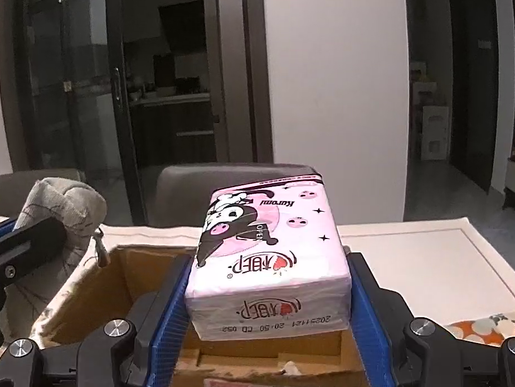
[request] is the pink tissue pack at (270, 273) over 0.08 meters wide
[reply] no
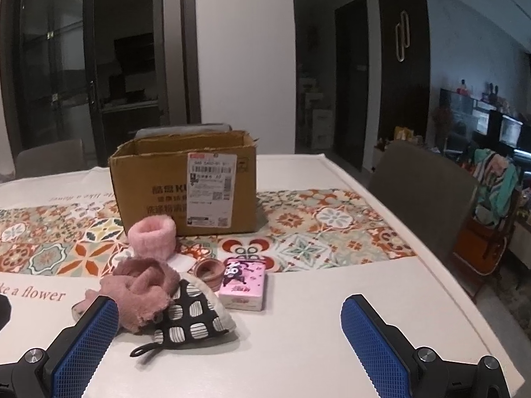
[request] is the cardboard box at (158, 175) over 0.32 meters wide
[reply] no
